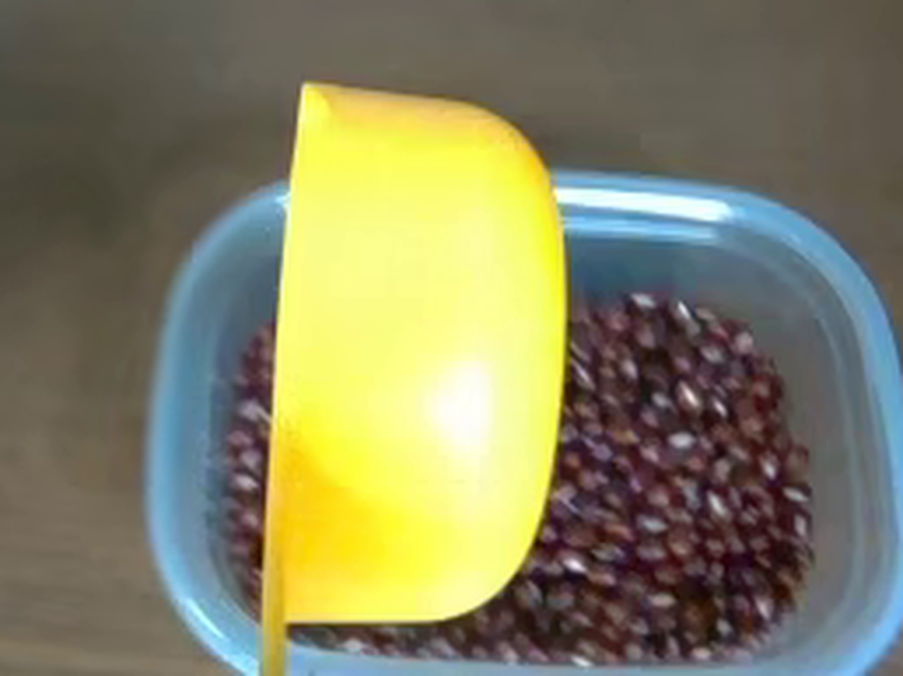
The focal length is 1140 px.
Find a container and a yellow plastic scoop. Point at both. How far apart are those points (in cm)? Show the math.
Container: at (698, 243), depth ~ 26.3 cm
Yellow plastic scoop: at (425, 285), depth ~ 10.7 cm
Offset across the image ~ 8.3 cm
Depth offset = 26.3 - 10.7 = 15.6 cm
Straight-line distance = sqrt(offset across the image**2 + depth offset**2) = sqrt(8.3**2 + 15.6**2) = 17.7 cm
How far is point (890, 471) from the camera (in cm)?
23.5
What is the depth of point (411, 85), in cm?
35.8
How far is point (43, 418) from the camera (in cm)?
32.0
